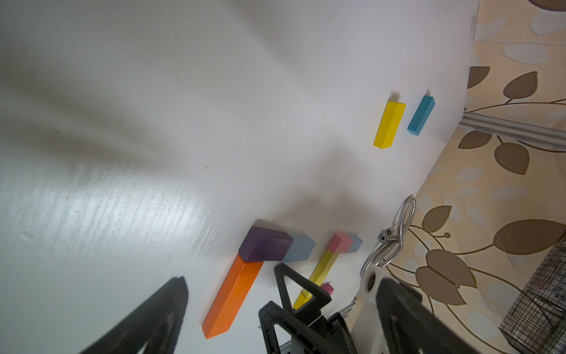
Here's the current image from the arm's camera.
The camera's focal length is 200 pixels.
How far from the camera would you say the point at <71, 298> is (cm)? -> 11.9 centimeters or so.
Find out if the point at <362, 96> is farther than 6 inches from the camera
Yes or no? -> yes
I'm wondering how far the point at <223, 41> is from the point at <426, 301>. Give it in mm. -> approx 857 millimeters
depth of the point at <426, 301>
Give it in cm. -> Roughly 64.1 centimeters.
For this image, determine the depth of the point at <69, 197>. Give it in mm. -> 100 millimeters from the camera.
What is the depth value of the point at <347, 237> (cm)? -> Somewhere near 36.4 centimeters.
